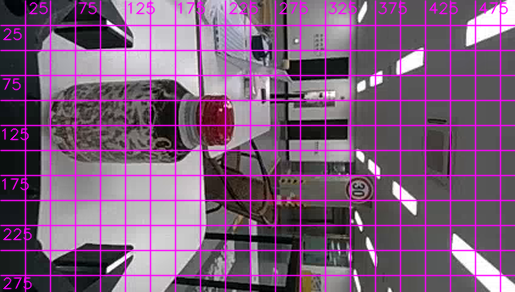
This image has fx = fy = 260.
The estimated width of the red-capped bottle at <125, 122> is 6.1 centimetres.
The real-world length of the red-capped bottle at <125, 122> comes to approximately 13.6 centimetres.
